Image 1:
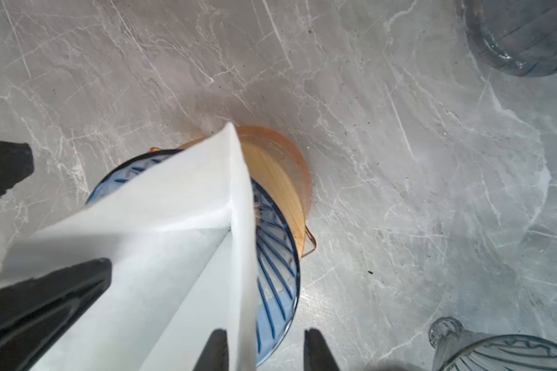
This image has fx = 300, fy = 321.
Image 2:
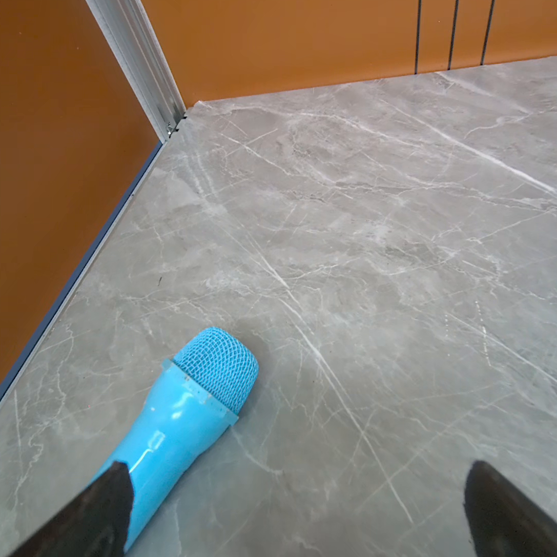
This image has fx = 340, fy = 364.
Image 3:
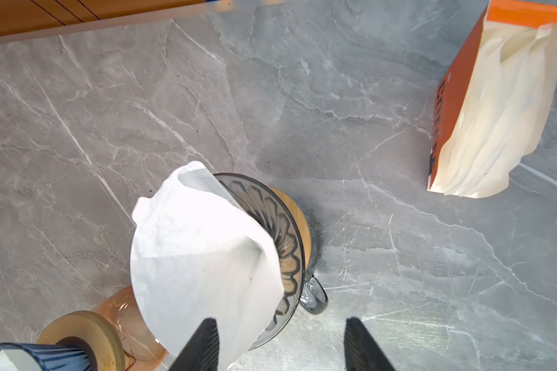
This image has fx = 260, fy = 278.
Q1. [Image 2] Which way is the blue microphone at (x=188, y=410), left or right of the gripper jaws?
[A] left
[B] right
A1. [A] left

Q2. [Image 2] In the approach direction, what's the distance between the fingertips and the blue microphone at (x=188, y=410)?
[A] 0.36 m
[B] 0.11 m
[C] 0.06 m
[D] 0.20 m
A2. [C] 0.06 m

